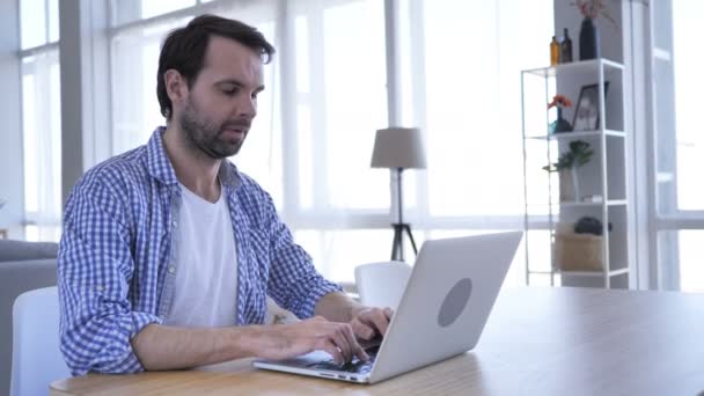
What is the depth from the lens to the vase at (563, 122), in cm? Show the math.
Edges: (559, 106), (559, 132)
Physical size across the view ≈ 14.2 cm
Apparent size = 132 - 106 = 26 px
Focal length ≈ 780 px
Depth = focal length * physical size / apparent size = 780 * 14.2 / 26 = 426.0 cm
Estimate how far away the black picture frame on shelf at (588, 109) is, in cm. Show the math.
Edges: (596, 83), (583, 131)
Physical size across the view ≈ 27.0 cm
Apparent size = sqrt((596 - 583)^2 + (131 - 83)^2) = 50 px
Depth = focal length * physical size / apparent size = 780 * 27.0 / 50 = 421.2 cm
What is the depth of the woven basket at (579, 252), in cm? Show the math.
Edges: (555, 251), (602, 251)
Physical size across the view ≈ 25.0 cm
Apparent size = 602 - 555 = 47 px
Depth = focal length * physical size / apparent size = 780 * 25.0 / 47 = 414.9 cm
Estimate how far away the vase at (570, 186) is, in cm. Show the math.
Edges: (568, 169), (570, 201)
Physical size across the view ≈ 17.3 cm
Apparent size = sqrt((570 - 568)^2 + (201 - 169)^2) = 32 px
Depth = focal length * physical size / apparent size = 780 * 17.3 / 32 = 421.7 cm
